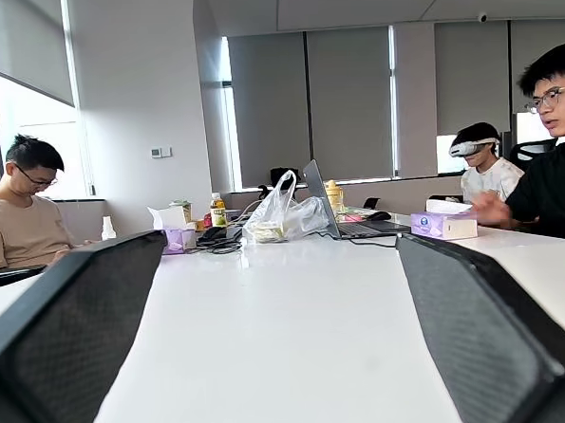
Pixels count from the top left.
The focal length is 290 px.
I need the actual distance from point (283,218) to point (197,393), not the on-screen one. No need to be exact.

706 millimeters.

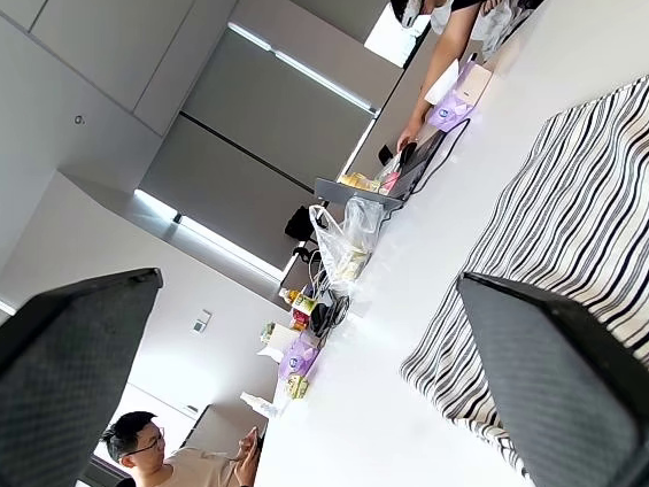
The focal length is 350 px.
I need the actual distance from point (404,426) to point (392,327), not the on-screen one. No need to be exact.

184 millimeters.

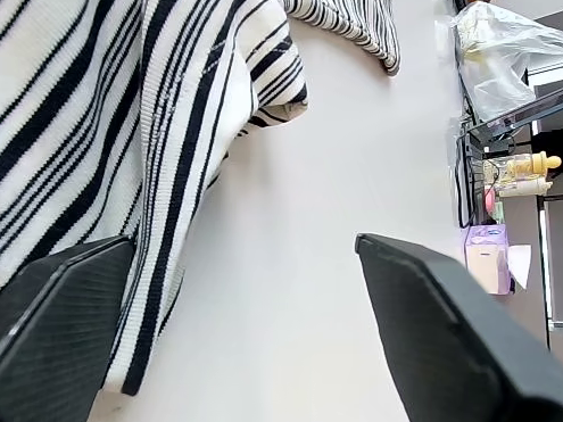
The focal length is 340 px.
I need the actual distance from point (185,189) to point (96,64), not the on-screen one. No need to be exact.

41 millimeters.

